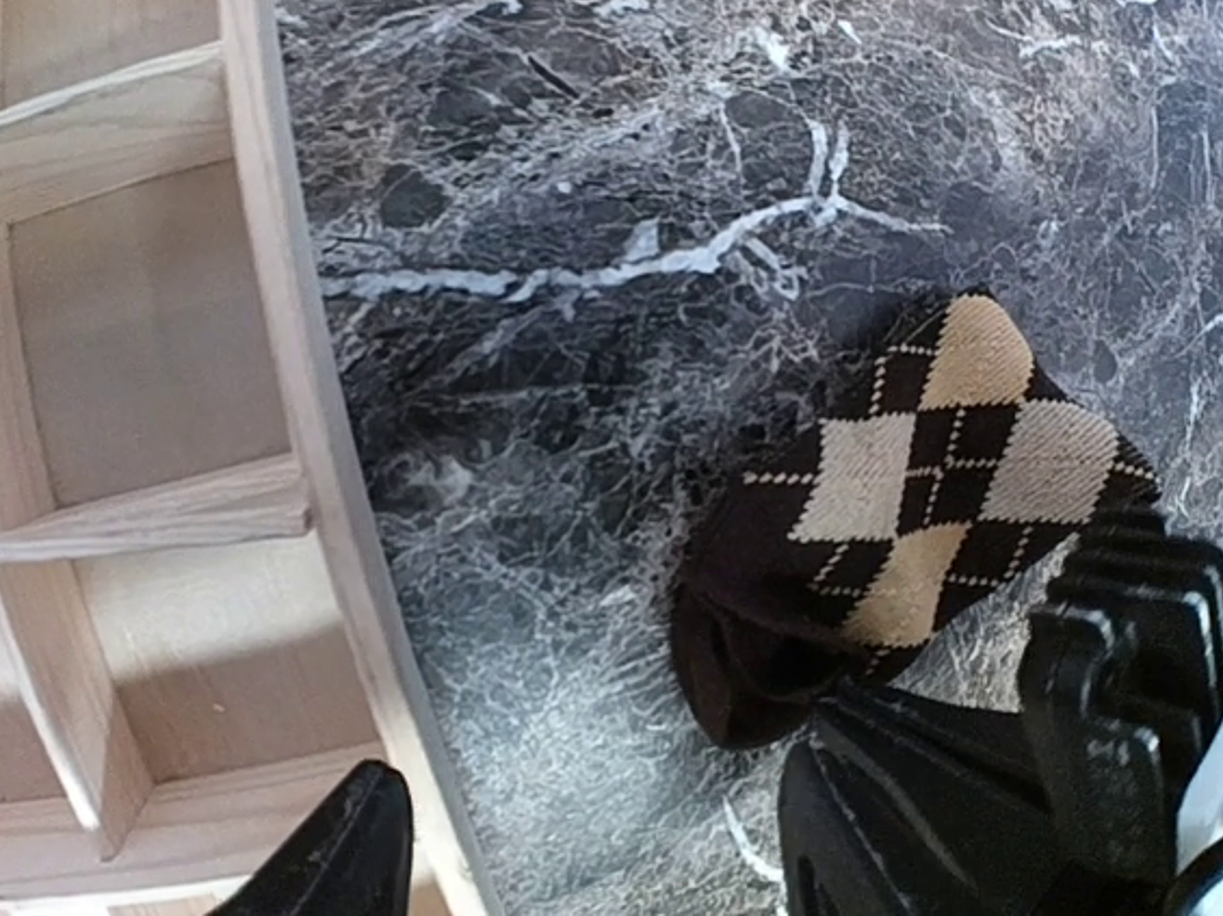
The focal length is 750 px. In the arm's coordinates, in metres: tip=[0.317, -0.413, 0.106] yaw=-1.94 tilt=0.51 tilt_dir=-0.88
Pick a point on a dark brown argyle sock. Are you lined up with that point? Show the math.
Dark brown argyle sock: at (947, 473)
Where the gripper would land: (494, 619)
Offset right in the picture ~ 0.123 m
Offset up in the picture ~ 0.031 m
Picture right, in the arm's axes = (cos(yaw), sin(yaw)) = (cos(-1.94), sin(-1.94)) = (-0.361, -0.933)
Picture up, in the arm's axes = (-sin(yaw), cos(yaw)) = (0.933, -0.361)
Move = offset right * picture right + offset up * picture up = 0.123 * (-0.361, -0.933) + 0.031 * (0.933, -0.361) = (-0.015, -0.126) m
New position = tip + move = (0.317, -0.413) + (-0.015, -0.126) = (0.302, -0.539) m
Length of the move = sqrt((-0.015)**2 + (-0.126)**2) = 0.127 m
Lined up (within 0.02 m)? 0.127 >= 0.02, so no
